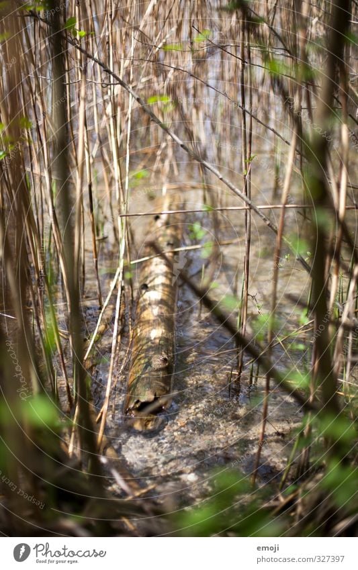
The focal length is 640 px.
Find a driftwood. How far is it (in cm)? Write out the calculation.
Position in the image: (154, 327)
Edge pixels: (144, 428), (166, 199)
Span in the image = sqrt((166 - 144)**2 + (428 - 199)**2) = 230 px
True span ~ 95.0 cm
Distance from the camera = focal length * true span / span in the image = 640 * 95.0 / 230 = 264.3 cm
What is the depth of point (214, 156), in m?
3.114
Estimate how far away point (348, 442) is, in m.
1.837
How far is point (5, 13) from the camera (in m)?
1.733
